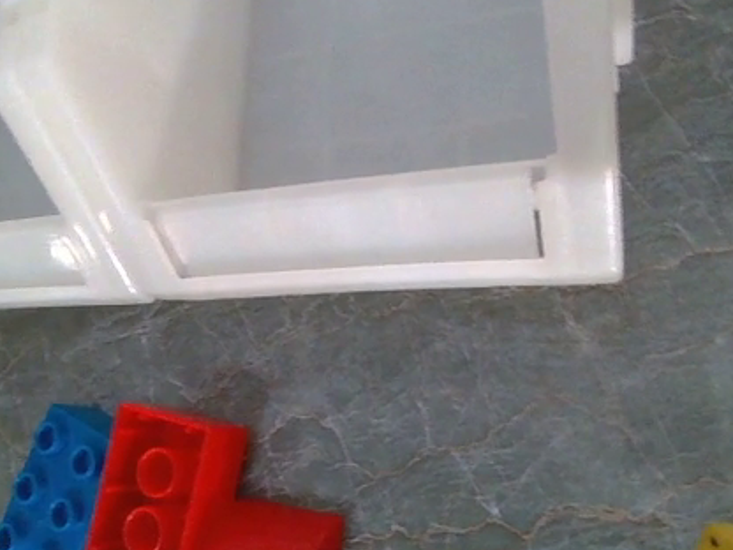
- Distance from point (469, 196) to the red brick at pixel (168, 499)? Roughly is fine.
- 4 inches
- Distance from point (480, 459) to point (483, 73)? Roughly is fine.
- 4 inches
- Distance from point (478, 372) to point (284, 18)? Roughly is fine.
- 5 inches
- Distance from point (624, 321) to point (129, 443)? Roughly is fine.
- 5 inches
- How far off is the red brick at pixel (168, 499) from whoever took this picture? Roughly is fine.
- 7 inches
